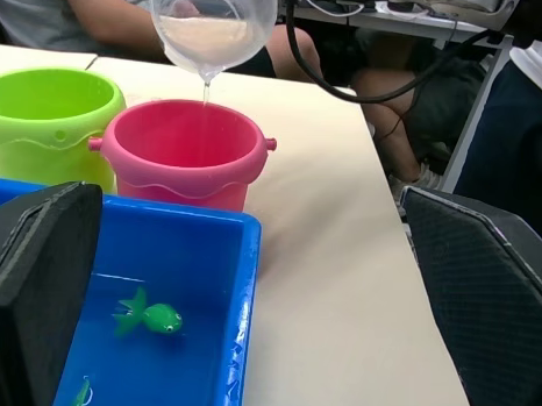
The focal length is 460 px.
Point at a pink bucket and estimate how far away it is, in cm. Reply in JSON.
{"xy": [176, 150], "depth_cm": 37.6}
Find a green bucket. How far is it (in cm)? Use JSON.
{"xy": [47, 135], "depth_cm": 31.4}
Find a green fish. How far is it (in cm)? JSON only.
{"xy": [159, 317], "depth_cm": 26.6}
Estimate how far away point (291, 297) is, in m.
0.324
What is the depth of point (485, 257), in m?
0.069
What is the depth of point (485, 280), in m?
0.069
